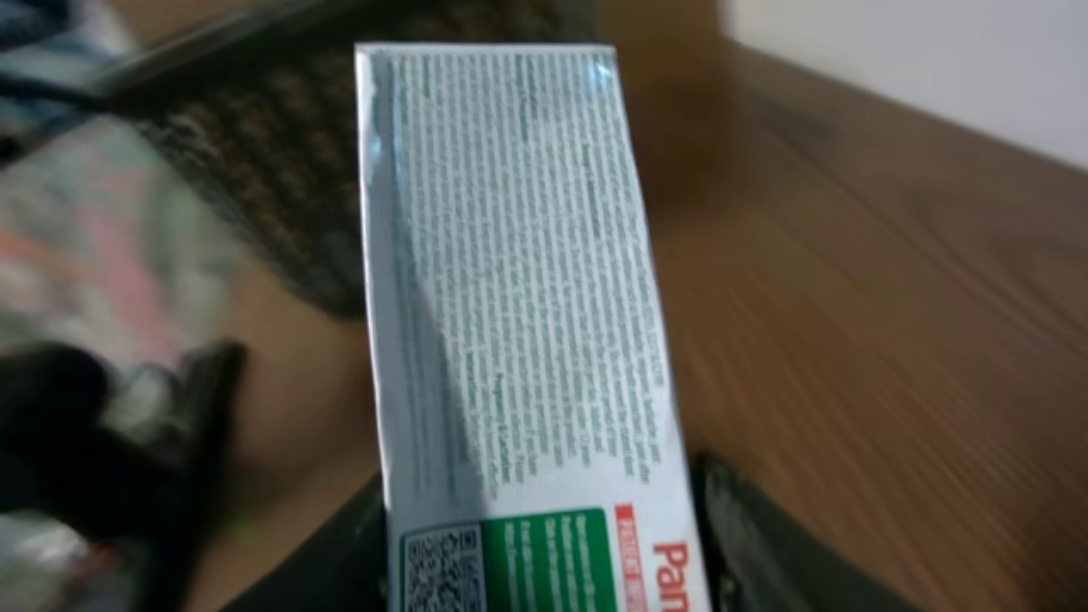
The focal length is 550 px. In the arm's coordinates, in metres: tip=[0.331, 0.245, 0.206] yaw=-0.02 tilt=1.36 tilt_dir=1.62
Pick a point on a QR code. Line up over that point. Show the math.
QR code: at (444, 572)
Spot straight below the gripper: (537, 506)
Offset right in the image ~ -0.010 m
Offset up in the image ~ -0.017 m
Image right, in the arm's axes = (cos(yaw), sin(yaw)) = (cos(-0.02), sin(-0.02)) = (1.000, -0.020)
Image up, in the arm's axes = (-sin(yaw), cos(yaw)) = (0.020, 1.000)
Move = offset right * image right + offset up * image up = -0.010 * (1.000, -0.020) + (-0.017) * (0.020, 1.000) = (-0.010, -0.017) m
Target = tip + move = (0.331, 0.245) + (-0.010, -0.017) = (0.321, 0.228) m
Length of the move = sqrt((-0.010)**2 + (-0.017)**2) = 0.01972 m
Lined up to begin with (within 0.02 m)? 0.01972 < 0.02, so yes
